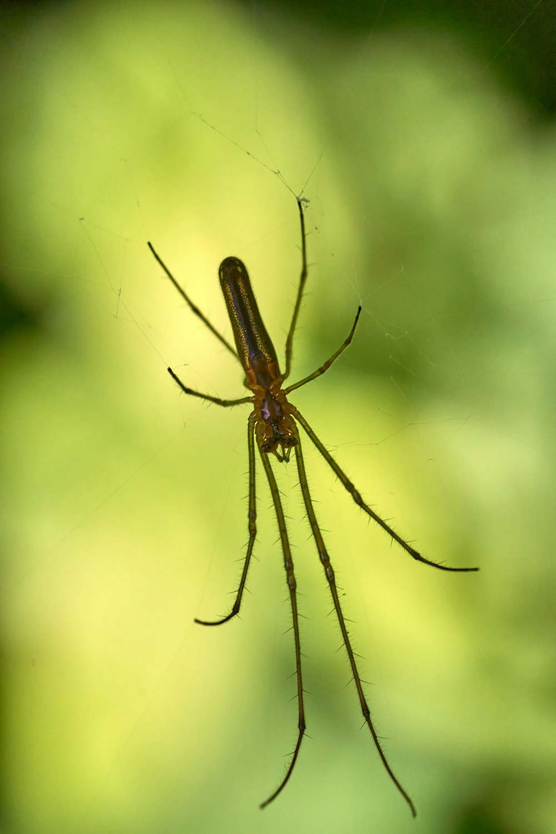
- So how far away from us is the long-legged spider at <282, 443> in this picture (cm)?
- Around 4.4 centimeters.
